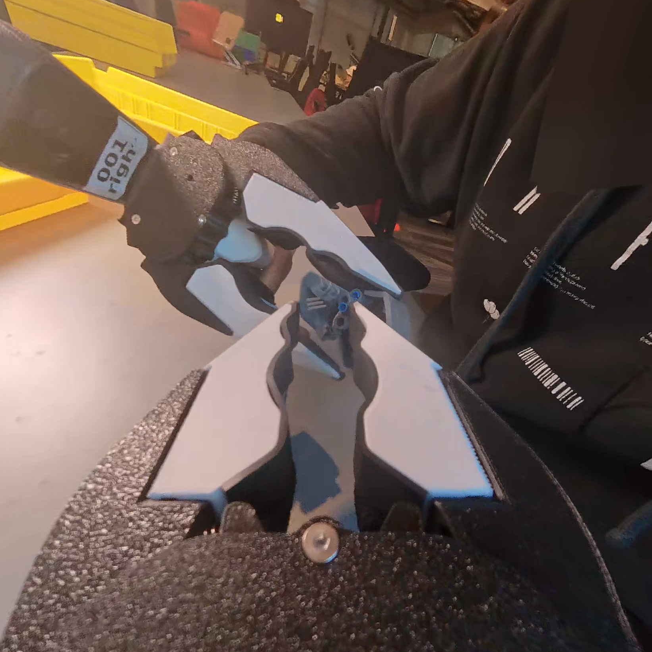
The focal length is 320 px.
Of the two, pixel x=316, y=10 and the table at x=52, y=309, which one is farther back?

pixel x=316, y=10

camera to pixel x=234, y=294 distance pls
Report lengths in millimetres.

approximately 178 millimetres

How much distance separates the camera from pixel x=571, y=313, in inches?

approximately 8.1 inches

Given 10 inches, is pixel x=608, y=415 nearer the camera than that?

yep

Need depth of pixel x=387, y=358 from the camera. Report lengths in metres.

approximately 0.101 metres

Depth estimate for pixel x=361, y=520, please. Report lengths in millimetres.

approximately 192 millimetres

